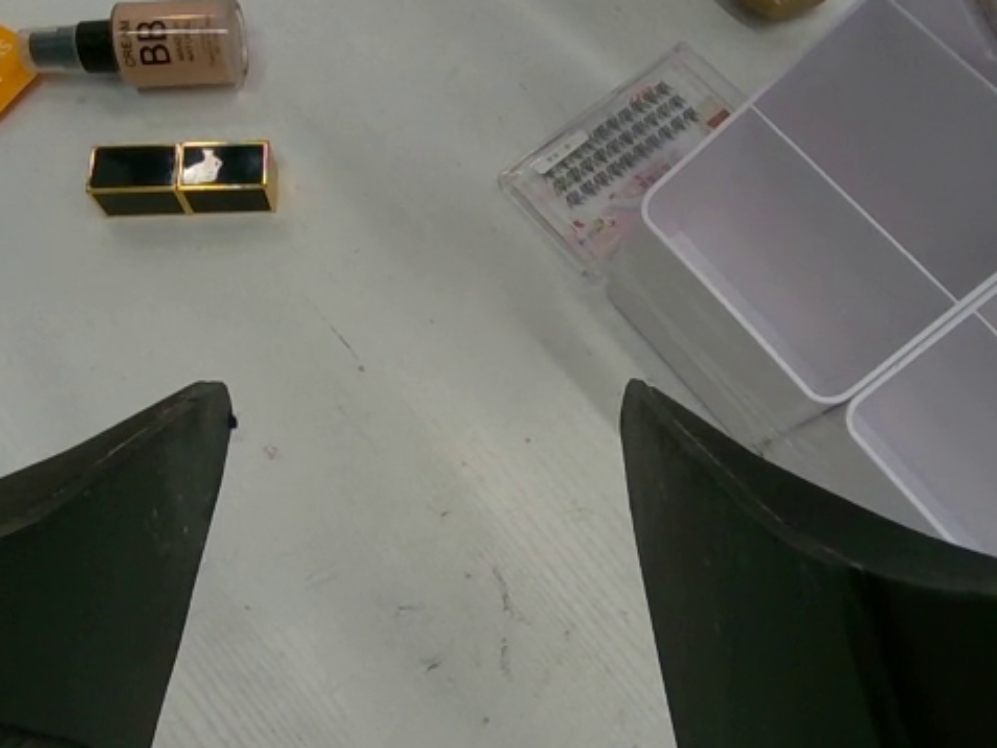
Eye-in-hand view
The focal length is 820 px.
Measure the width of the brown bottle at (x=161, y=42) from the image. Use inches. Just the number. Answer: 1.4
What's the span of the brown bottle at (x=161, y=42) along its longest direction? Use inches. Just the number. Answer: 3.9
